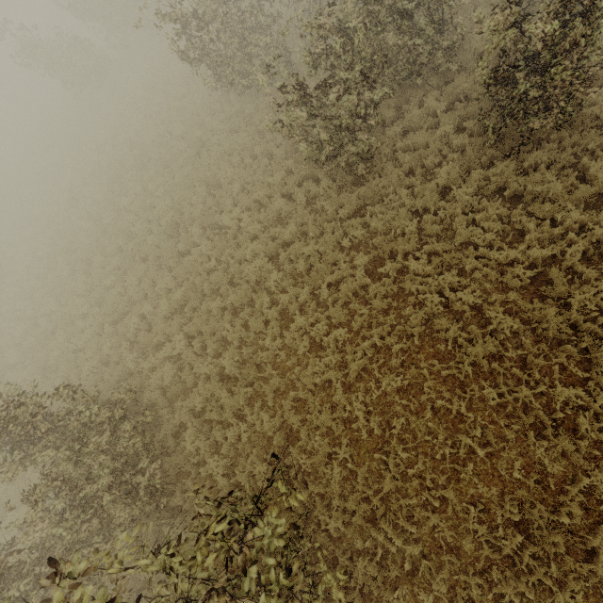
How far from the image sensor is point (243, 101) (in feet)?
45.5

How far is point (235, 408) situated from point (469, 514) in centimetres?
601

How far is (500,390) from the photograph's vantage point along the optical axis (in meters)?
6.28

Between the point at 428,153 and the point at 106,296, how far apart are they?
13.4m

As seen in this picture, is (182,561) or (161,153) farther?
(161,153)

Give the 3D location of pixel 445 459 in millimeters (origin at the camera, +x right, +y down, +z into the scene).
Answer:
(3079, 3382, 6461)

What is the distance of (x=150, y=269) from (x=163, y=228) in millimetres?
2197

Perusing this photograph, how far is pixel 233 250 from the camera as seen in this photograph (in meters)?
11.0

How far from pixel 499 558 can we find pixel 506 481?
1304 mm

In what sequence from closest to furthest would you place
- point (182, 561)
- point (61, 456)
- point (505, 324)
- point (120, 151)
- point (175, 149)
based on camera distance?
point (182, 561) → point (505, 324) → point (61, 456) → point (175, 149) → point (120, 151)

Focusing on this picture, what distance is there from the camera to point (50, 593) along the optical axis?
6.18m

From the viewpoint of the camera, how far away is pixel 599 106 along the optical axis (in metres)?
7.68

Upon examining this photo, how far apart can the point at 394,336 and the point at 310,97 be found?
21.0ft

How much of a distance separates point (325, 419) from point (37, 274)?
17204mm

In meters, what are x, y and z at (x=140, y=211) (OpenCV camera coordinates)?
(-7.61, -4.26, 14.29)

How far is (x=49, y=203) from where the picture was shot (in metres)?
19.9

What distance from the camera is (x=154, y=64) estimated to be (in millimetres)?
20344

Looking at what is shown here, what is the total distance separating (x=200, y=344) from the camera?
397 inches

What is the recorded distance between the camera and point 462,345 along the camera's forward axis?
23.4 feet

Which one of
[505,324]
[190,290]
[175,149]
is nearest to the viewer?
[505,324]

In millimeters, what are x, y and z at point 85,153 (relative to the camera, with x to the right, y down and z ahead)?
(-13862, -9513, 19328)

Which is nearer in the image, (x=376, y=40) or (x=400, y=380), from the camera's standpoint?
(x=400, y=380)

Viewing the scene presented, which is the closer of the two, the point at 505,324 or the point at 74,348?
the point at 505,324
